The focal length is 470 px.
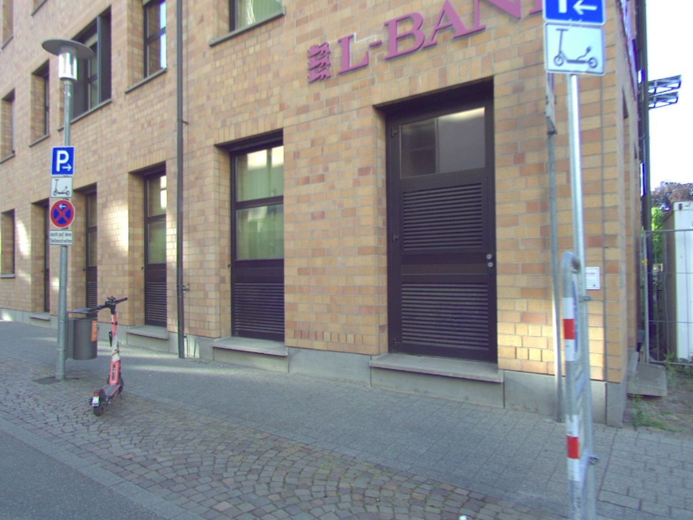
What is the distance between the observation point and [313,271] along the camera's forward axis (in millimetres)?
6507

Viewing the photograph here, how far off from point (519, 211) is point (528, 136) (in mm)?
767

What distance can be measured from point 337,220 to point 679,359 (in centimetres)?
469

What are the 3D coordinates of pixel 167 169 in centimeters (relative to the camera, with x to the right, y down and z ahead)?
(-332, -162, 853)

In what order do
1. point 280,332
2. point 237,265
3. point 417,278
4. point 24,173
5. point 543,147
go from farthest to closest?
1. point 24,173
2. point 237,265
3. point 280,332
4. point 417,278
5. point 543,147

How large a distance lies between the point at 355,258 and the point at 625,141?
3112 millimetres

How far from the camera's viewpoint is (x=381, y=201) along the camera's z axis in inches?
243

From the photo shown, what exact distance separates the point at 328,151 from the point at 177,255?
11.8 feet

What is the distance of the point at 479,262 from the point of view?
5.71m

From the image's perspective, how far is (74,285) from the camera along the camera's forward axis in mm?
11384

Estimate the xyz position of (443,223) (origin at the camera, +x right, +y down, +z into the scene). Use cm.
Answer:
(118, -43, 596)

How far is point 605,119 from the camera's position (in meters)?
4.73

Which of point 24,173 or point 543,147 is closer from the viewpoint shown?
point 543,147

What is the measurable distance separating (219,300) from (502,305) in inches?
173

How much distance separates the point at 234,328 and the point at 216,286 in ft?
2.62

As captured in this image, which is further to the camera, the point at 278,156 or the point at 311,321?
the point at 278,156

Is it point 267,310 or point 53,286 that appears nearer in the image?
point 267,310

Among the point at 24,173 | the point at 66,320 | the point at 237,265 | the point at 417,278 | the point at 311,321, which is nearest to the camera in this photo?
the point at 417,278

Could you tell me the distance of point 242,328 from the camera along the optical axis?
774 cm

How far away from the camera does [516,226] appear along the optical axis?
5.12m

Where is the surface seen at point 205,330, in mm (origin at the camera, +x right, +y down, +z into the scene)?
(-2336, 1130, 7679)

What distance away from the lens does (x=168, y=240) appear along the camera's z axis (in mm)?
9513

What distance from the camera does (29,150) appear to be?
43.2ft
